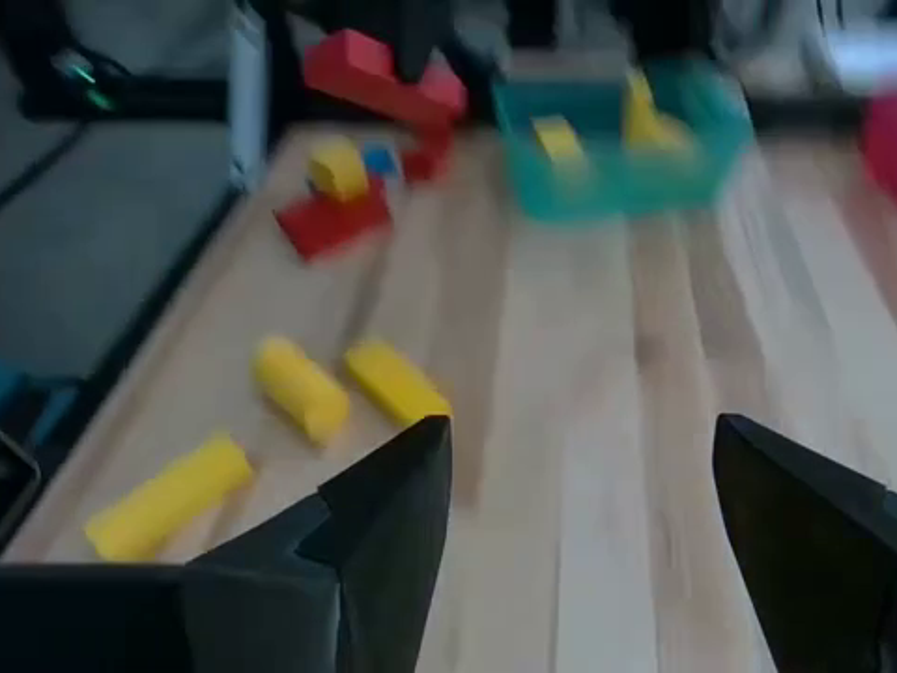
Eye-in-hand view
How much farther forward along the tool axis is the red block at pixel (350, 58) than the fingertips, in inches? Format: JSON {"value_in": 6.3}
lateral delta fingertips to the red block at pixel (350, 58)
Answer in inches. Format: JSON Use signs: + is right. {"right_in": -3.0}
